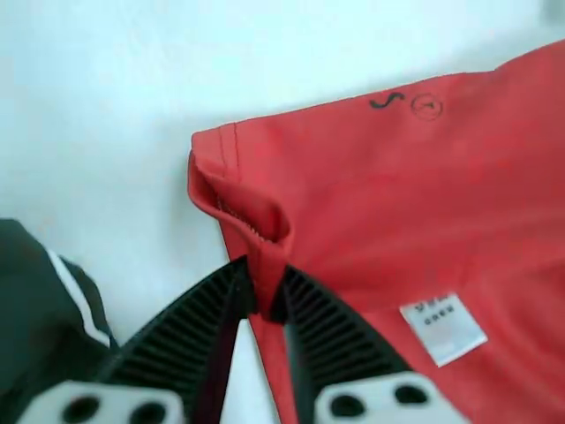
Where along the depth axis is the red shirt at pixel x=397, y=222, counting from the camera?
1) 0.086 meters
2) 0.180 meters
2) 0.180 meters
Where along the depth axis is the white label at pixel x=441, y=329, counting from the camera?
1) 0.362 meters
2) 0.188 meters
2) 0.188 meters
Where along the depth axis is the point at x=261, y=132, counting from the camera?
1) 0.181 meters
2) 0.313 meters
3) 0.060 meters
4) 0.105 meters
1) 0.181 meters
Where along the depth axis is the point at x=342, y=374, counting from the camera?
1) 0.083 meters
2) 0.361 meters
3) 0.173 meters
1) 0.083 meters
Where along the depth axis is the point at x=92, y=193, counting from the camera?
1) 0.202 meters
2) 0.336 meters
1) 0.202 meters
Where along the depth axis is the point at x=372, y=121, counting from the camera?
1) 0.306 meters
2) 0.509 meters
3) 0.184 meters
3) 0.184 meters
